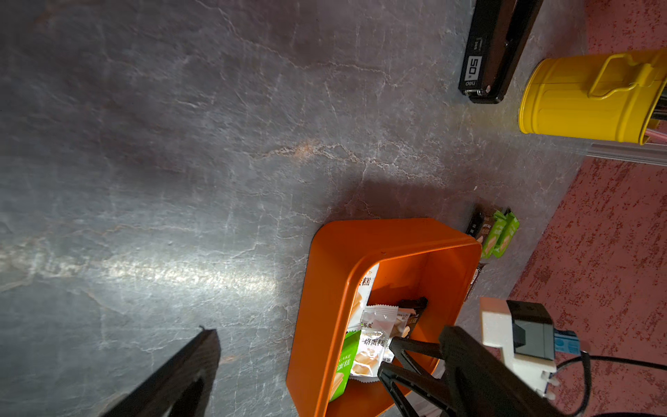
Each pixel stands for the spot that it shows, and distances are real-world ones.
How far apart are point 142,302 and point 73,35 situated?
0.129 metres

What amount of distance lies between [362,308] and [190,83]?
198 millimetres

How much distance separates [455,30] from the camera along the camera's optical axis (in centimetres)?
21.0

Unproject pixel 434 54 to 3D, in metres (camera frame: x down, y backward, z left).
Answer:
(-0.125, -0.206, -0.091)

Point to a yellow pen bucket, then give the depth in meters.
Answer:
(584, 101), 0.263 meters

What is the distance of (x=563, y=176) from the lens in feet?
1.775

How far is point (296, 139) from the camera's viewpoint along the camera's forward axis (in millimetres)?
162

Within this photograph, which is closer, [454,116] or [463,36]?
[463,36]

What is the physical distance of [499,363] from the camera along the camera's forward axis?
0.073 metres

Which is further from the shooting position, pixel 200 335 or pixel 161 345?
pixel 161 345

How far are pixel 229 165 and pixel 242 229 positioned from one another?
0.043 metres

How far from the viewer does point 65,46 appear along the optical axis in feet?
0.313

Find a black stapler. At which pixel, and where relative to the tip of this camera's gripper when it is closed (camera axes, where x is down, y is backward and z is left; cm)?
(495, 50), offset (-18.2, -11.4, -14.7)

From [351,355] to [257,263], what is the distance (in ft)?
0.440

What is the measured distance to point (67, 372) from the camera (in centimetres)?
13.2

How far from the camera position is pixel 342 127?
178 millimetres

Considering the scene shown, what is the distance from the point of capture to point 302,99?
15.5 centimetres

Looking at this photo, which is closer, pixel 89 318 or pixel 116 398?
pixel 89 318

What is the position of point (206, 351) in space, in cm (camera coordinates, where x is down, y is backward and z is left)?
(5.0, -8.6, 4.6)
